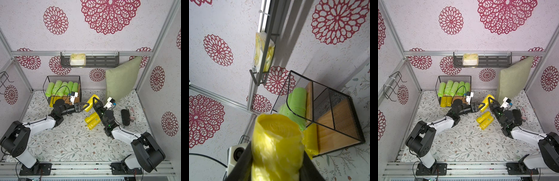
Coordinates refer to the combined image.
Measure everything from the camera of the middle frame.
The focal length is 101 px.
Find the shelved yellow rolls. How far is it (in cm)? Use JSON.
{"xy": [310, 140], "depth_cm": 45.5}
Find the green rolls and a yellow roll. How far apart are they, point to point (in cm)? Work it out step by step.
Green rolls: pixel (298, 101), depth ≈ 33.5 cm
Yellow roll: pixel (276, 145), depth ≈ 6.5 cm
Offset across the image ≈ 7.9 cm
Depth offset = 33.5 − 6.5 = 27.0 cm
Straight-line distance = √(offset across the image² + depth offset²) = √(7.9² + 27.0²) = 28.1 cm
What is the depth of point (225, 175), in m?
0.58
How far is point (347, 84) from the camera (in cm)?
43.4
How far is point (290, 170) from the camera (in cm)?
6.5
